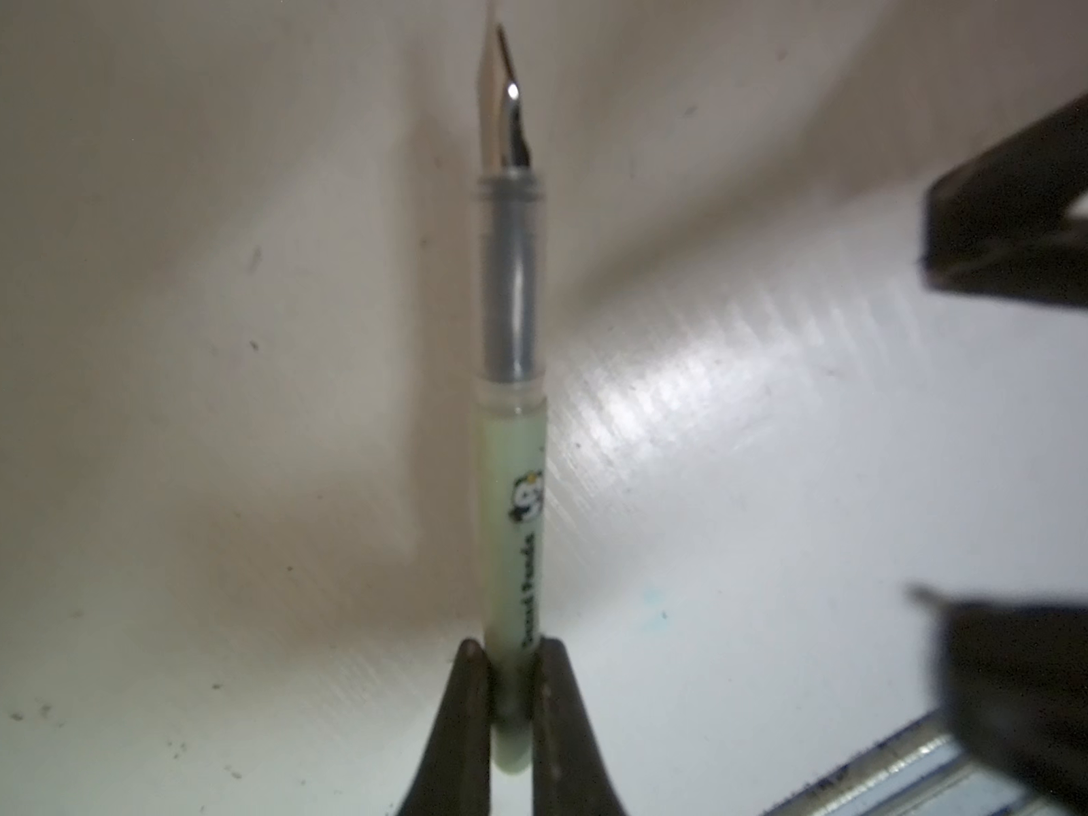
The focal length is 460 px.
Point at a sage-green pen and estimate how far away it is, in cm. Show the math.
Location: (511, 619)
Edge pixels: (510, 60), (510, 772)
Size in the image = 772 - 60 = 712 px
True size ~ 12.5 cm
Distance = focal length * true size / size in the image = 460 * 12.5 / 712 = 8.1 cm
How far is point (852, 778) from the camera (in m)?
0.13
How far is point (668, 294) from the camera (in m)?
0.09
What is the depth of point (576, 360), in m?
0.09
